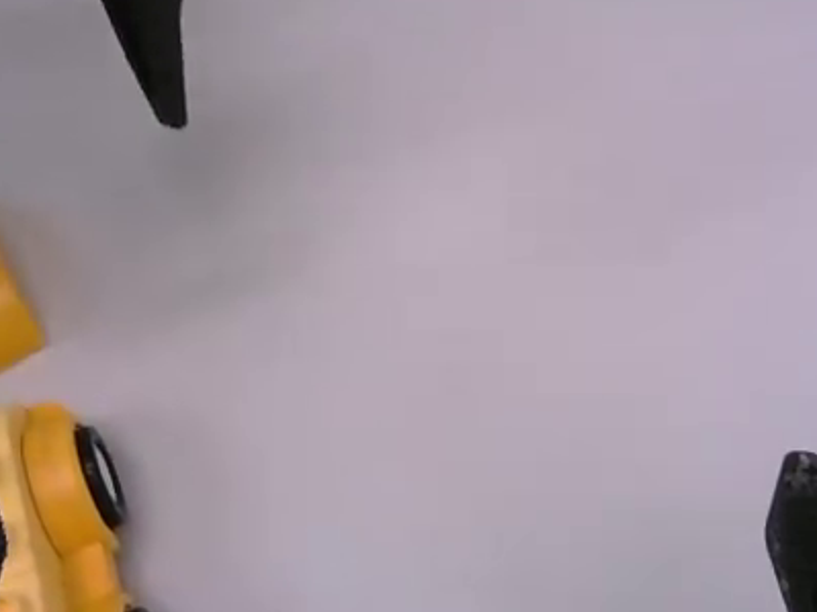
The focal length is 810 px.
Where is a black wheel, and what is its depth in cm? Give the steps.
Location: (97, 463)
Endpoints: (82, 427), (119, 525)
Apparent span = sqrt((119 - 82)**2 + (525 - 427)**2) = 105 px
True span ~ 2.6 cm
Depth = focal length * true span / apparent span = 810 * 2.6 / 105 = 20.1 cm
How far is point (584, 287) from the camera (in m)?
0.249
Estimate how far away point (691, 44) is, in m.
0.313
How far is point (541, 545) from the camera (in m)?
0.205
